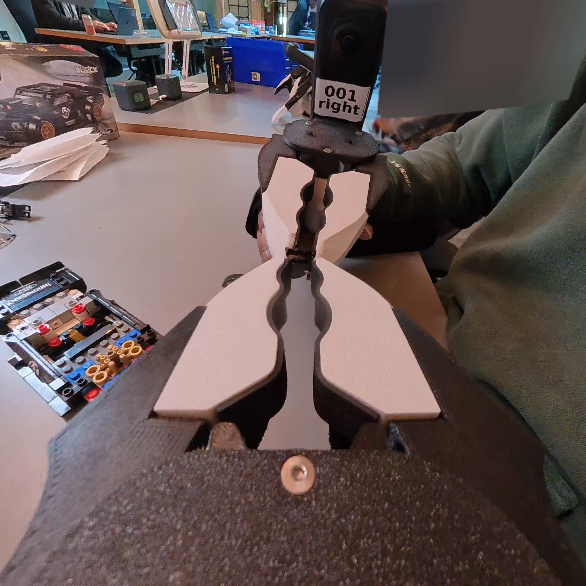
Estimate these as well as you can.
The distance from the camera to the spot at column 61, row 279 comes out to 24.7 cm.
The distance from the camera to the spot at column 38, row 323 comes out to 21.5 cm.
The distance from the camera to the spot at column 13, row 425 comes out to 18.8 cm.
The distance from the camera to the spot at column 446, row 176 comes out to 33.1 cm.
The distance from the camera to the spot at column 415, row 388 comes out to 6.9 cm.
